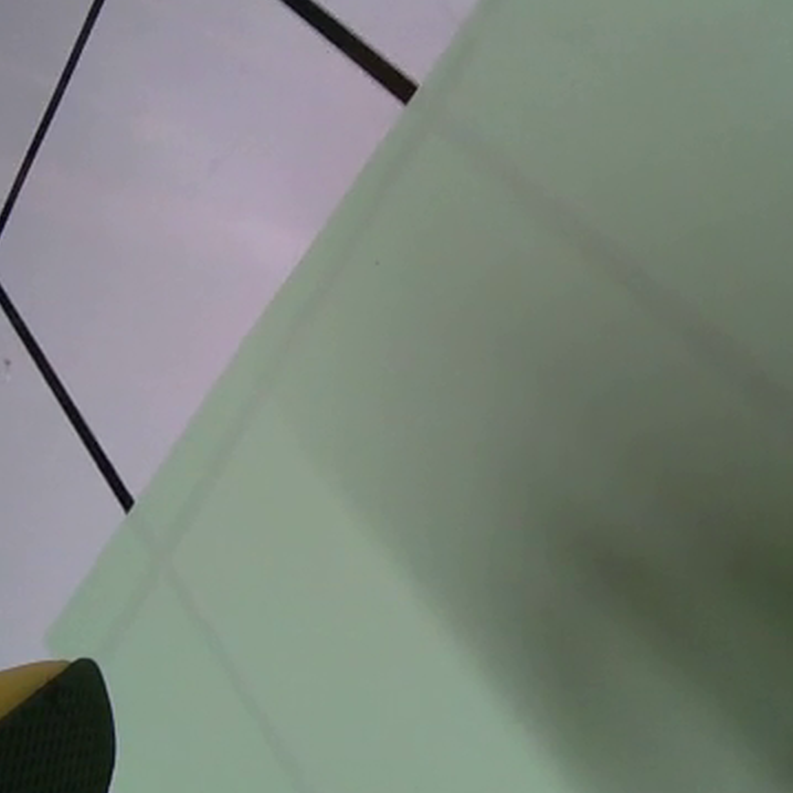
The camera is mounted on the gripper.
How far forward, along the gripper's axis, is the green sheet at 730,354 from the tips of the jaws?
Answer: 3.1 cm
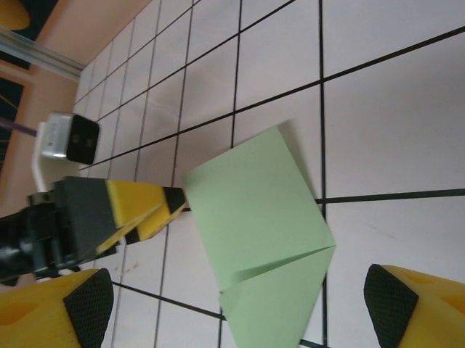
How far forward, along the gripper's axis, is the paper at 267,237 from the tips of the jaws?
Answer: 11.2 cm
